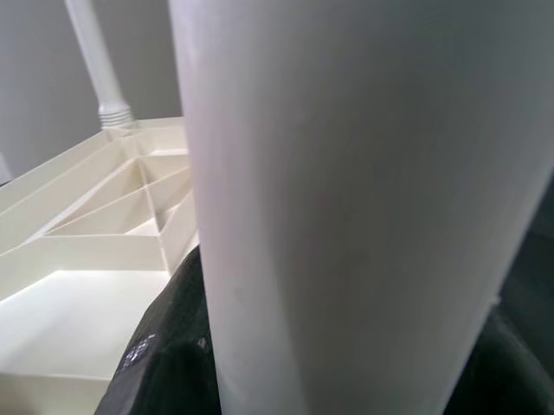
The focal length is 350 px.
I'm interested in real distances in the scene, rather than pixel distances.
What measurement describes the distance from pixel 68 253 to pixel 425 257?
24.8 centimetres

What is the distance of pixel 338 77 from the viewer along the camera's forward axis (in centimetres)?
4.2

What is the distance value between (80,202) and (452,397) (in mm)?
311

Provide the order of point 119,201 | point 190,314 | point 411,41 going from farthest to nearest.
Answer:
point 119,201
point 190,314
point 411,41

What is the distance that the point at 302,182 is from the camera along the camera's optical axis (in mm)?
48

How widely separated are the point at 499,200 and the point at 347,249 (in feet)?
0.073

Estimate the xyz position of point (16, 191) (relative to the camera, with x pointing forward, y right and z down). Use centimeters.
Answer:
(31.0, -22.9, -1.0)

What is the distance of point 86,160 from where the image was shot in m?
0.364

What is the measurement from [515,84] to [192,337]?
0.196 feet

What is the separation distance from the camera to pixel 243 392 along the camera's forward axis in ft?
0.198

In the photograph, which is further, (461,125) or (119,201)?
(119,201)

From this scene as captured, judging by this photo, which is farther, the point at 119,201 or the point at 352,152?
the point at 119,201

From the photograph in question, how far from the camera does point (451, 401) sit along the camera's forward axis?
63 millimetres

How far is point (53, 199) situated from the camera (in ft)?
0.984

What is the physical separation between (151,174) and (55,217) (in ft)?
0.331

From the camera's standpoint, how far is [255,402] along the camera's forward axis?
0.196ft

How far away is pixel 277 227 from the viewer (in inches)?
2.02

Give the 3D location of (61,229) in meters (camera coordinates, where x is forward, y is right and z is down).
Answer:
(0.248, -0.151, 0.019)

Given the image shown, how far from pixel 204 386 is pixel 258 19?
0.191 ft

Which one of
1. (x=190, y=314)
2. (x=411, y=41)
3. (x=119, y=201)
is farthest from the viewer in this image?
(x=119, y=201)

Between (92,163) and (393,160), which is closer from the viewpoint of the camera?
(393,160)

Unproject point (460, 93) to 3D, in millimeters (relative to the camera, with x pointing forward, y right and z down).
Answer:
(43, 22, -13)

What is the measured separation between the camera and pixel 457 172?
0.152 feet
